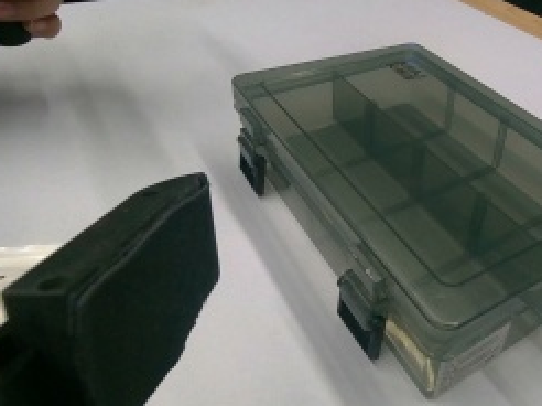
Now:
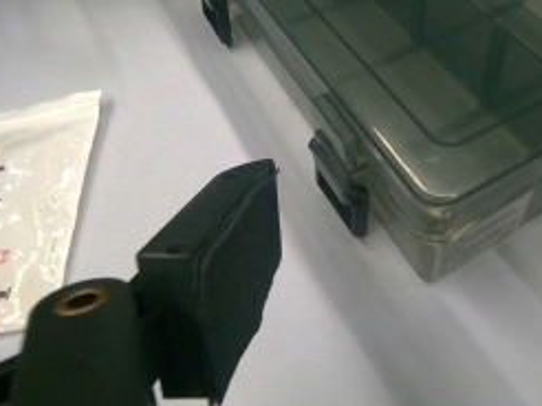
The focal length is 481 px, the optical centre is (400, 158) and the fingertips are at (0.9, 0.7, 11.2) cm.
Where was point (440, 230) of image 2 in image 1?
[444, 351]
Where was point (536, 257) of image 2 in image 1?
[515, 378]
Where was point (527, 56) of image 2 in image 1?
[499, 213]
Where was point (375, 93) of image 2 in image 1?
[388, 237]
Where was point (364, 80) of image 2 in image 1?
[378, 226]
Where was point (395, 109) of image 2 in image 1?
[410, 255]
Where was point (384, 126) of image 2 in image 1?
[403, 268]
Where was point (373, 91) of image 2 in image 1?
[386, 236]
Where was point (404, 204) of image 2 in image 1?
[417, 329]
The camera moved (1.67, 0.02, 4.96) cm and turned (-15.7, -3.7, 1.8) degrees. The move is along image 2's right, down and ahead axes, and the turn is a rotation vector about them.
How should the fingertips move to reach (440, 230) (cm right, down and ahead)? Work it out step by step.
In image 1: (444, 351)
Lens distortion: small
Corrected for the turn = (444, 351) rotated by (15.7, 3.7, -1.8) degrees = (475, 209)
Disparity in x = 475 - 440 = 35 px
Pixels from centre = 475 - 400 = 75 px
Depth = (focal length * move right - pixels from centre * move ahead) / disparity = (481 * 1.67 - 75 * 4.96) / 35 = (803.27 - 372) / 35 = 431.27 / 35 = 12.3 cm
Right of the camera = (x - centre x) * depth / focal length = (440 - 400) * 12.3 / 481 = 1.0 cm
Down from the camera = (y - centre y) * depth / focal length = (230 - 158) * 12.3 / 481 = 1.8 cm
Offset = (right, down, depth) - fingertips = (1.0, 1.8, 12.3) - (0.9, 0.7, 11.2) = (0.1, 1.1, 1.1) cm
Would closing now pinch that exact spot? maybe
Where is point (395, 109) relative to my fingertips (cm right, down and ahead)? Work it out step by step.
In image 1: (410, 255)
Lens distortion: small
Corrected for the turn = (410, 255) rotated by (15.7, 3.7, -1.8) degrees = (442, 121)
Disparity in x = 442 - 395 = 47 px
Pixels from centre = 442 - 400 = 42 px
Depth = (focal length * move right - pixels from centre * move ahead) / disparity = (481 * 1.67 - 42 * 4.96) / 47 = (803.27 - 208.32) / 47 = 594.95 / 47 = 12.7 cm
Right of the camera = (x - centre x) * depth / focal length = (395 - 400) * 12.7 / 481 = -0.1 cm
Down from the camera = (y - centre y) * depth / focal length = (109 - 158) * 12.7 / 481 = -1.3 cm
Offset = (right, down, depth) - fingertips = (-0.1, -1.3, 12.7) - (0.9, 0.7, 11.2) = (-1.0, -2.0, 1.5) cm
Would closing now pinch that exact spot? no
